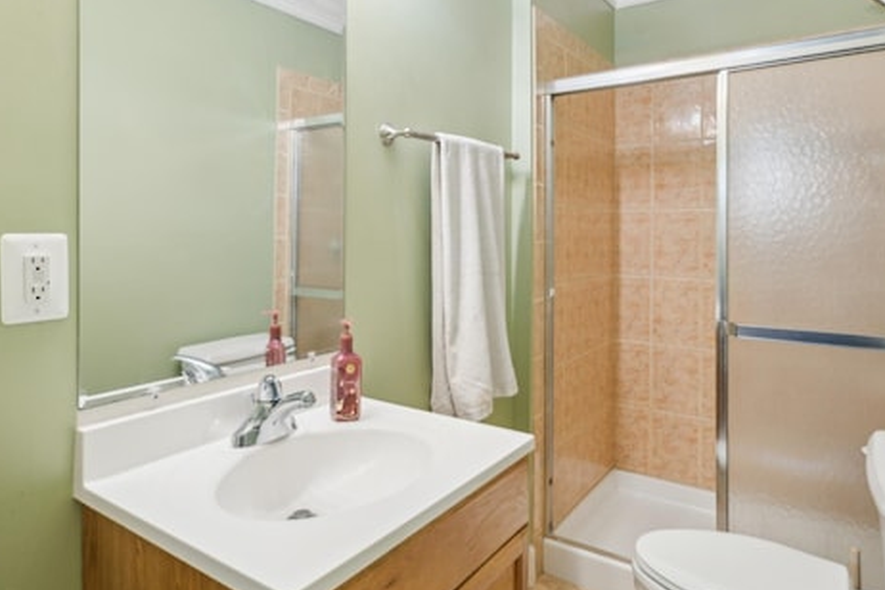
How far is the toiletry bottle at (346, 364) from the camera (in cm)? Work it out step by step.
Endpoints: (348, 321), (345, 422)
Actual size ≈ 22.0 cm
Size in the image = sqrt((348 - 345)^2 + (422 - 321)^2) = 101 px
Focal length ≈ 580 px
Depth = focal length * actual size / size in the image = 580 * 22.0 / 101 = 126.3 cm
